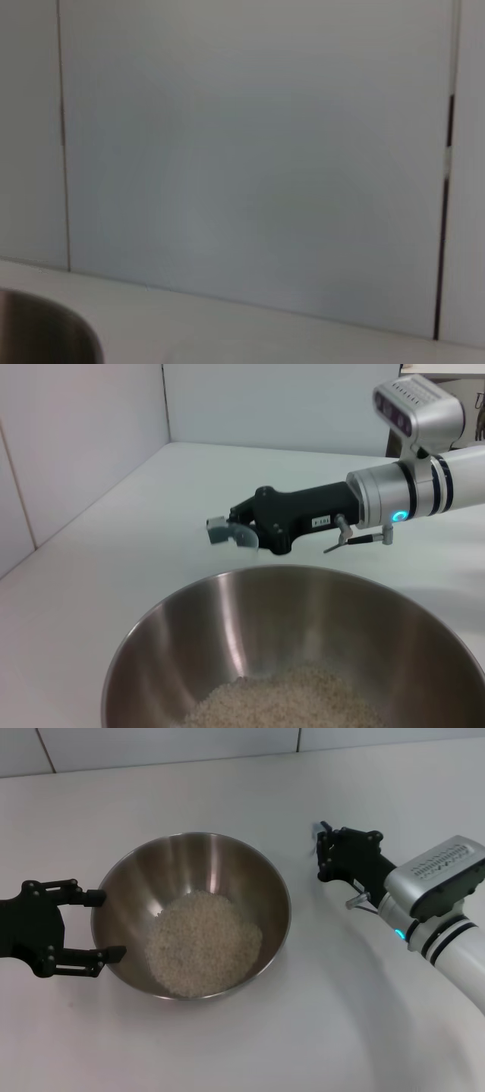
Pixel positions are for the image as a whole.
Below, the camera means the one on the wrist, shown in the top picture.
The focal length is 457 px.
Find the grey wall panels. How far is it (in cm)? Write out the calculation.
Position in the image: (250, 167)
Opposite edges: (67, 168), (442, 168)
Size in the image = 442 − 67 = 375 px
Actual size ≈ 38.5 cm
Distance = focal length × actual size ÷ size in the image = 457 × 38.5 ÷ 375 = 46.9 cm
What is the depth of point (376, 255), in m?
0.410
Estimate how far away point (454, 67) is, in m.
0.363
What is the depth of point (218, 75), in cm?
43.4
